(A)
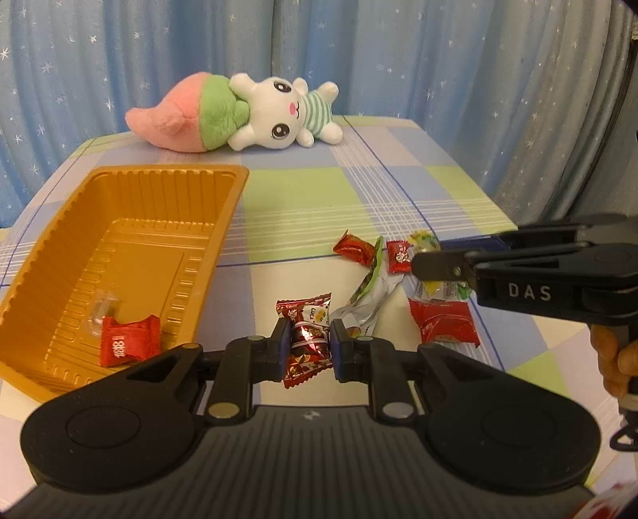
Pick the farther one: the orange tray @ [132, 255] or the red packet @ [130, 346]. The orange tray.
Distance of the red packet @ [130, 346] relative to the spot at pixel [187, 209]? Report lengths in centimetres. About 17.2 centimeters.
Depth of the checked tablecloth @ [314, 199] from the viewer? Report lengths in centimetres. About 37.5 centimeters.
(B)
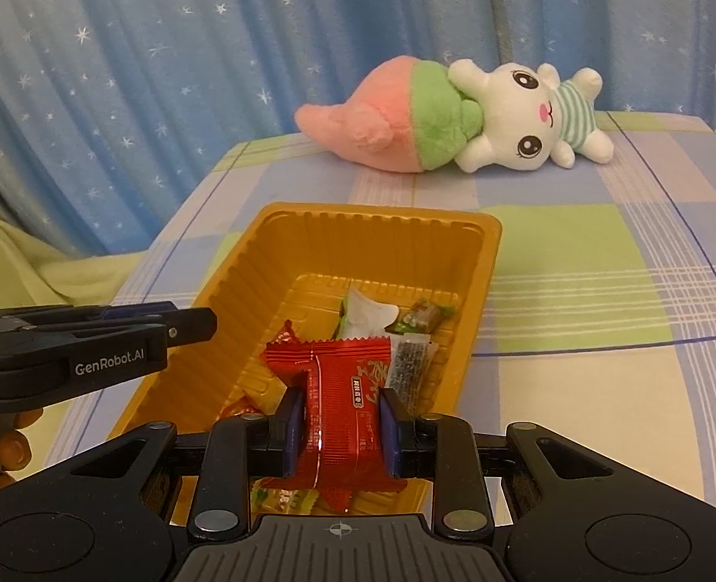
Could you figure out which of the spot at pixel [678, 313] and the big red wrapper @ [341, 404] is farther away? The spot at pixel [678, 313].
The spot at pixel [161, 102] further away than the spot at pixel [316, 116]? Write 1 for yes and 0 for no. 1
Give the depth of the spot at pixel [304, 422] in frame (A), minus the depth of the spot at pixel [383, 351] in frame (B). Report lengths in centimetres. -9.2 centimeters.
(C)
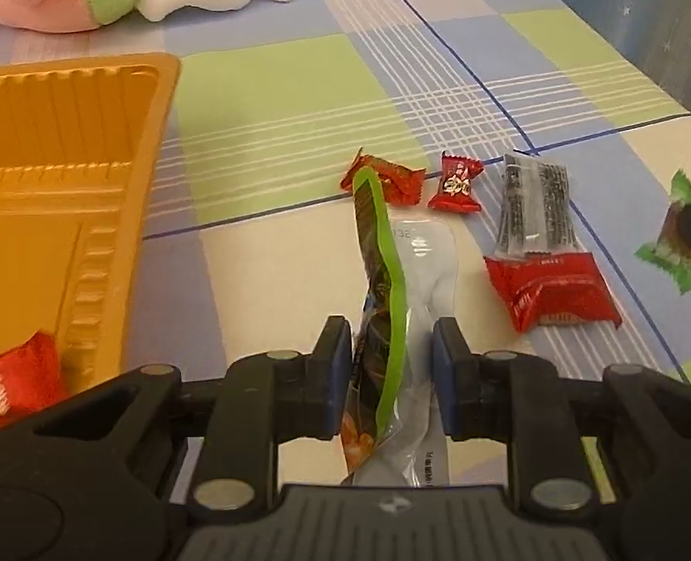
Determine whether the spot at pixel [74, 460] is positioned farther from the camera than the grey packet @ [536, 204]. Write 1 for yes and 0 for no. 0
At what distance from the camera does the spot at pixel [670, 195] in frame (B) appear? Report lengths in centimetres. About 35.8 centimeters.
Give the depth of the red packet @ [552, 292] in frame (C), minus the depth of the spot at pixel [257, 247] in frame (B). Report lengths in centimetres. -9.6 centimeters.
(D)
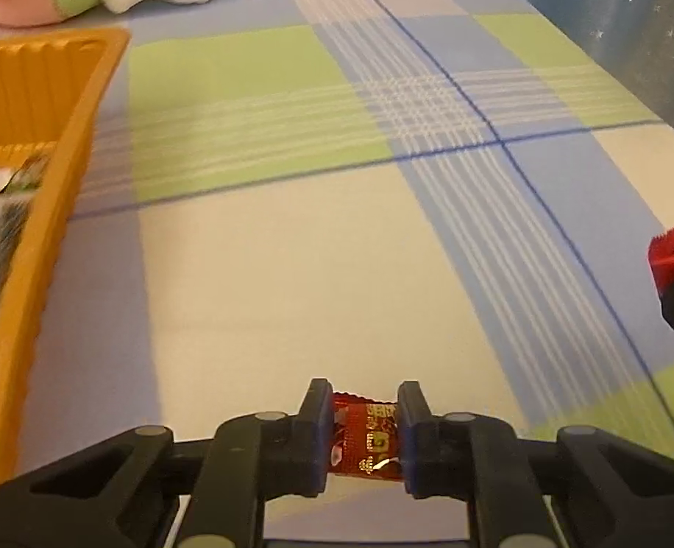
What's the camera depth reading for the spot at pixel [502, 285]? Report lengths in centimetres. About 25.9 centimeters.
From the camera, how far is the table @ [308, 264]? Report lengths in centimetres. About 26.1 centimeters.
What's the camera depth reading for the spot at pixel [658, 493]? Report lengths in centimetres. About 7.1 centimeters.
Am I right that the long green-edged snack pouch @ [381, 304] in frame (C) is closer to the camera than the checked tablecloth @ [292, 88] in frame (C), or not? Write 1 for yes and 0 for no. 1
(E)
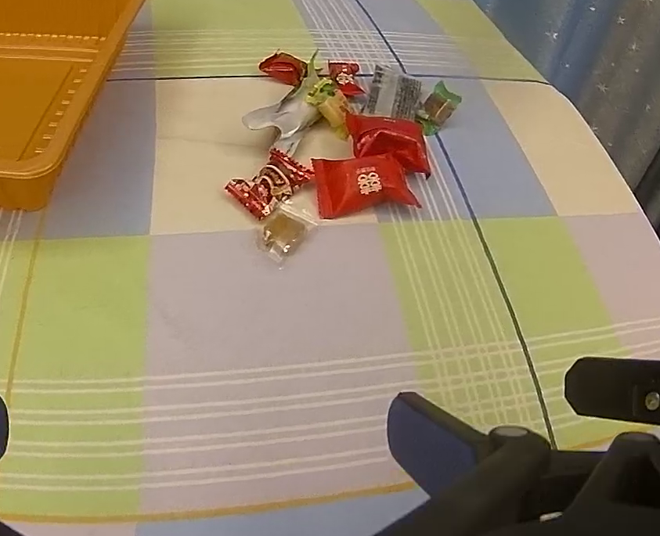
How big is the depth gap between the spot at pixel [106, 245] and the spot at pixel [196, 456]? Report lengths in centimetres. About 6.8 centimeters.
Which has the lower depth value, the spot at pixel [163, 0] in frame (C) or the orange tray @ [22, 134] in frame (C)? The orange tray @ [22, 134] in frame (C).
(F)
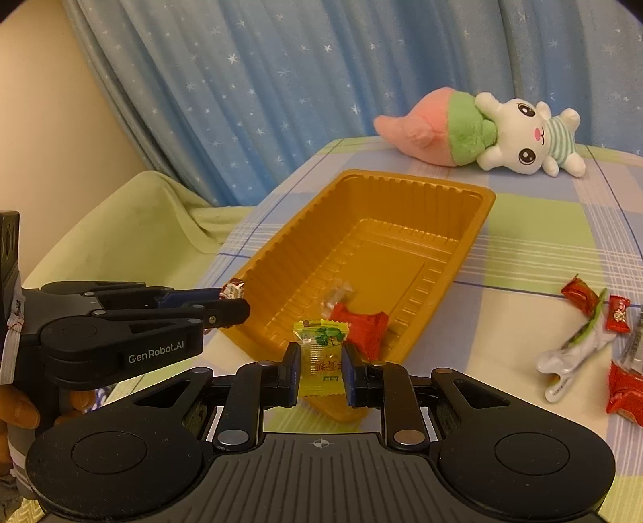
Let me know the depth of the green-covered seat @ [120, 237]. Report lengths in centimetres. About 99.7 centimeters.
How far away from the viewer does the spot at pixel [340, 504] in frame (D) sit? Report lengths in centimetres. About 19.3 centimeters.
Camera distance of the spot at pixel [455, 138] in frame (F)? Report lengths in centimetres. About 37.5 centimeters.
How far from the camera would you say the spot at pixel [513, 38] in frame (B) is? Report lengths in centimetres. About 51.4 centimeters.
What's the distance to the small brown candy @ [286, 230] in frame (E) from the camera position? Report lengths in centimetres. About 34.7 centimeters.
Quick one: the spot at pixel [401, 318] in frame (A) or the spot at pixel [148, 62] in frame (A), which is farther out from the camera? The spot at pixel [148, 62] in frame (A).
